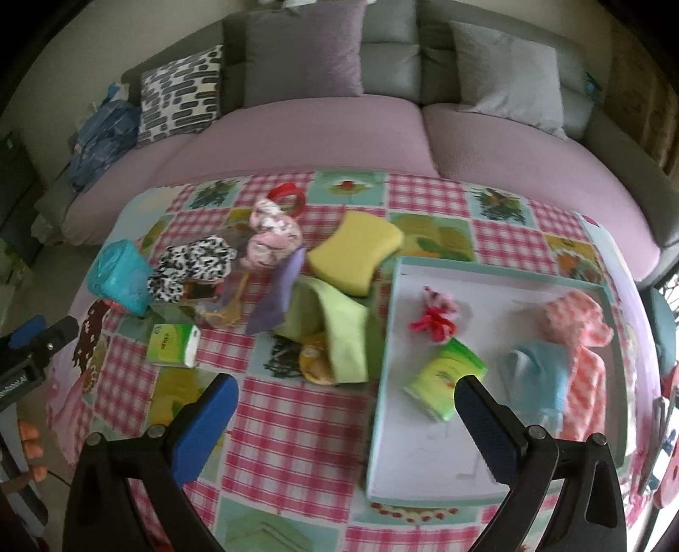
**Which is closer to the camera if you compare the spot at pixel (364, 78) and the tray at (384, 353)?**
The tray at (384, 353).

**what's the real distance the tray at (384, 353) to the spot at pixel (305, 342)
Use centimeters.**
8.0 centimetres.

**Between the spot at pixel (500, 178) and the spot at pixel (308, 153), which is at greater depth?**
The spot at pixel (308, 153).

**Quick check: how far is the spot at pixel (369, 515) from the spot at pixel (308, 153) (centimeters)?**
56.8 centimetres.

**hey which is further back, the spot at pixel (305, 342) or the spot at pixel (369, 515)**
The spot at pixel (305, 342).

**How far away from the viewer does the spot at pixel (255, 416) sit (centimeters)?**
22.0 centimetres.

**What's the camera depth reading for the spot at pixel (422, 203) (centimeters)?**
34.6 centimetres.

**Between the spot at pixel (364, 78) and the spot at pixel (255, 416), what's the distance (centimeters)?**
97.5 centimetres.

